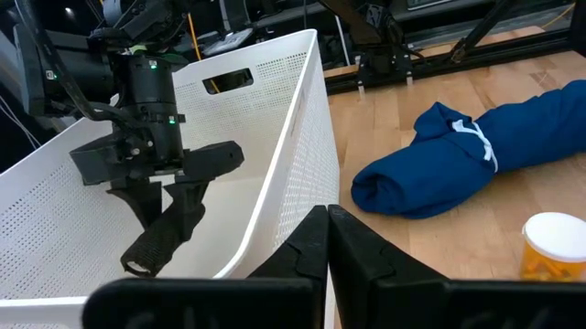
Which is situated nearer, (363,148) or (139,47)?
(139,47)

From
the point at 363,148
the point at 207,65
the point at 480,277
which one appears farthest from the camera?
the point at 363,148

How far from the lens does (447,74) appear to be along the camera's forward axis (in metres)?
0.649

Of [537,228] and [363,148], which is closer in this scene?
[537,228]

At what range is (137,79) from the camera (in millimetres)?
294

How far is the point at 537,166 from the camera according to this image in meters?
0.379

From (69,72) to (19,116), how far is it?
3982 millimetres

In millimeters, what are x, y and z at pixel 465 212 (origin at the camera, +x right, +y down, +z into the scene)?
(206, 55, 357)

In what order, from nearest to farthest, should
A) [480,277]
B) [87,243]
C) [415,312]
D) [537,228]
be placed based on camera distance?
1. [415,312]
2. [537,228]
3. [480,277]
4. [87,243]

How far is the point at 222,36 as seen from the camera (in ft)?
7.252

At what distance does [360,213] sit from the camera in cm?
40.8

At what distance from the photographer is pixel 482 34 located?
61.0cm

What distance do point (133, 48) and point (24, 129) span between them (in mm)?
3957

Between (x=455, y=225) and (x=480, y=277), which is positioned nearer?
(x=480, y=277)

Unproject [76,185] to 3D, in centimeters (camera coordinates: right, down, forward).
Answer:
(-25.5, 2.1, 34.2)

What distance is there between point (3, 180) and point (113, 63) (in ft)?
0.497

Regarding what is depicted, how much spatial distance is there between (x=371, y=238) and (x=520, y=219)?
34.7 cm

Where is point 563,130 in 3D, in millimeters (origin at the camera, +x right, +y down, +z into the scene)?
(320, -44, 349)

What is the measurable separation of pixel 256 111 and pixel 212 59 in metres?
0.094

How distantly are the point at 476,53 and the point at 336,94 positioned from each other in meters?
0.318

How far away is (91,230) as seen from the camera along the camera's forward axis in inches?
13.59

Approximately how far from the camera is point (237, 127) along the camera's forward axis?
468 millimetres

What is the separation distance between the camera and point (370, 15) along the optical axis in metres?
0.596
